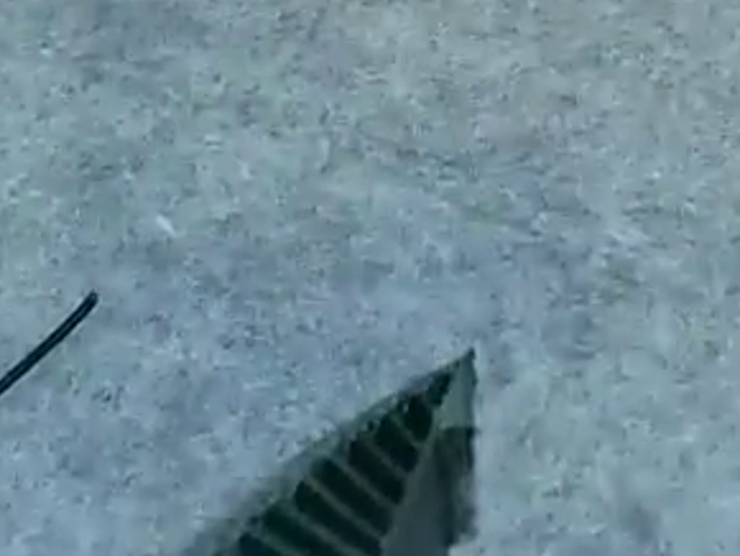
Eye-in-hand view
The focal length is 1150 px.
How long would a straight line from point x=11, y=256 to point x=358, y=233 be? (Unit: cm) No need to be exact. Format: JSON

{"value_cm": 7}

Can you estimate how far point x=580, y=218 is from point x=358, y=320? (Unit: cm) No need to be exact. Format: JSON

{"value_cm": 5}

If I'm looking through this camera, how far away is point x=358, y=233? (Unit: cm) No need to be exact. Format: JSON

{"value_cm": 22}

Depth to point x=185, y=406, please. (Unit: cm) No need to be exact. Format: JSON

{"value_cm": 22}

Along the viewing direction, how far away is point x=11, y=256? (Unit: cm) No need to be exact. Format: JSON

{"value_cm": 24}

